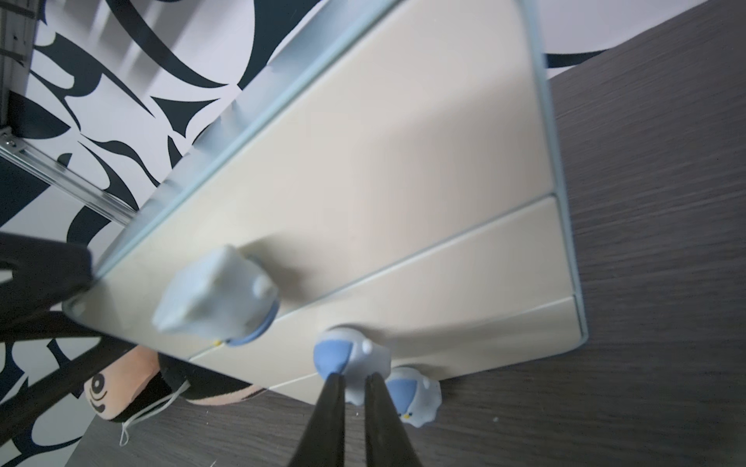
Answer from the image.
Lining the jaws up with the bird figurine at (413, 390) requires a translation of 0.024 m to the right and 0.029 m down.
The bird figurine at (413, 390) lies at roughly 0.124 m from the camera.
